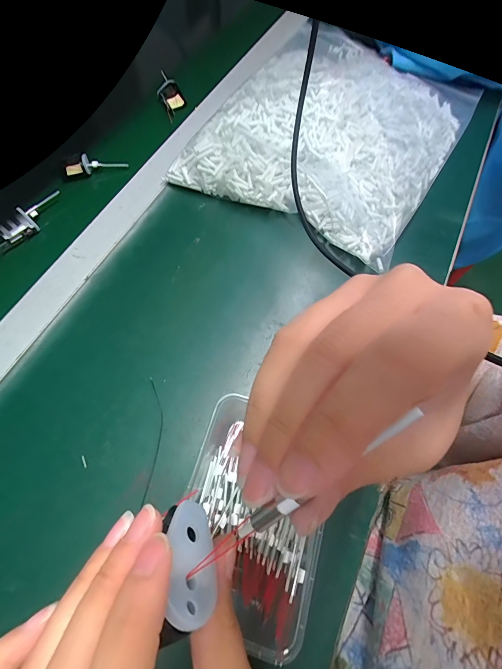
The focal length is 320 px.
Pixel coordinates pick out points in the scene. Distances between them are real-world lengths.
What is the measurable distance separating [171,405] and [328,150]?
39.3 cm

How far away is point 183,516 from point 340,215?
0.391 meters

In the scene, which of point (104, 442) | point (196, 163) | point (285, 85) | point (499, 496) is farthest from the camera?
point (285, 85)

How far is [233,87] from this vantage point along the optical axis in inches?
19.32

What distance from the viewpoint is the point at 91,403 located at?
32.7 cm

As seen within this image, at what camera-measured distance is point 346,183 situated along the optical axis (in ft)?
1.340

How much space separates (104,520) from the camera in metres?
0.283

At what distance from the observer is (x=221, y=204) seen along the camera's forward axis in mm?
440

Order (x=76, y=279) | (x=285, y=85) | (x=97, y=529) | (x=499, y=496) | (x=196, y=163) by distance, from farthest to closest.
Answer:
(x=285, y=85) → (x=196, y=163) → (x=76, y=279) → (x=97, y=529) → (x=499, y=496)

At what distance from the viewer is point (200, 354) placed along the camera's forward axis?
352 millimetres

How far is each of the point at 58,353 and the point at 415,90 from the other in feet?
2.104

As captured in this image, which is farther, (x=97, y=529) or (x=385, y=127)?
(x=385, y=127)

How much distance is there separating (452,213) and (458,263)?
65.0 cm

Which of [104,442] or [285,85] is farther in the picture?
[285,85]

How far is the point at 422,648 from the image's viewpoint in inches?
7.79

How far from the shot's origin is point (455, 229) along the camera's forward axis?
432 millimetres

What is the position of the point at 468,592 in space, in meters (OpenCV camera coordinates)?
(0.134, 0.159, 0.194)

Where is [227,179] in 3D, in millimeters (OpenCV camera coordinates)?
(-31, -204, 417)

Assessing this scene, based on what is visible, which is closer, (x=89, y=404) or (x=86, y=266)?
(x=89, y=404)

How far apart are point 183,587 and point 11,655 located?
0.060 metres

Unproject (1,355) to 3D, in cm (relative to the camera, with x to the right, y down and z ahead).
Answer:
(-26.9, 2.3, 34.1)

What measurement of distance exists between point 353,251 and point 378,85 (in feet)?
1.003

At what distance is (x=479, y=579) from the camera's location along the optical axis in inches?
7.53
